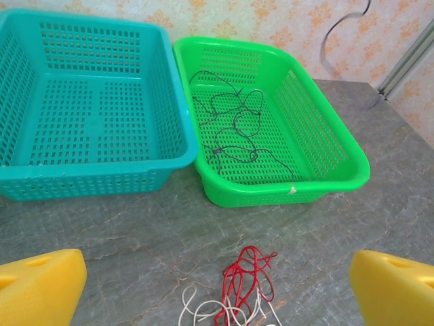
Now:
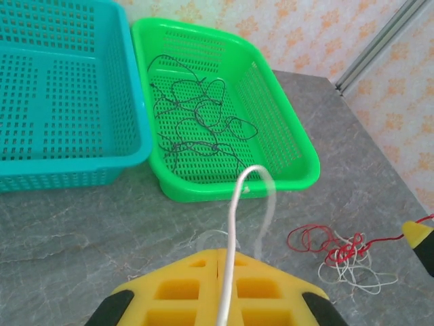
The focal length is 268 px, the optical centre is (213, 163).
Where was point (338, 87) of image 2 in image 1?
[381, 92]
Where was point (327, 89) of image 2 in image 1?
[370, 94]
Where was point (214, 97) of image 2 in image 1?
[253, 107]
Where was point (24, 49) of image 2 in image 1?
[81, 75]
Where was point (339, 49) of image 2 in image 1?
[379, 52]
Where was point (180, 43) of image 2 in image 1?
[218, 58]
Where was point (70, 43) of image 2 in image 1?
[119, 67]
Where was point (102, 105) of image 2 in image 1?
[147, 119]
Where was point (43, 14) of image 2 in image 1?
[96, 43]
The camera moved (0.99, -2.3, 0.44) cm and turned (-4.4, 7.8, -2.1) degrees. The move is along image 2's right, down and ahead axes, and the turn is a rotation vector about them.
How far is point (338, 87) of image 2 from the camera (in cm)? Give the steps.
In image 1: (381, 92)
Lens distortion: small
Without the rotation = (381, 92) rotated by (4.4, -7.8, 2.1) degrees = (340, 81)
Disparity in y = 81 - 87 = -6 px, too small to triangulate
Estimated depth ~ 87.1 cm
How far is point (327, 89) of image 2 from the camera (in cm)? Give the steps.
In image 1: (370, 94)
Lens distortion: small
Without the rotation = (370, 94) rotated by (4.4, -7.8, 2.1) degrees = (330, 82)
Disparity in y = 82 - 89 = -7 px, too small to triangulate
Estimated depth ~ 78.6 cm
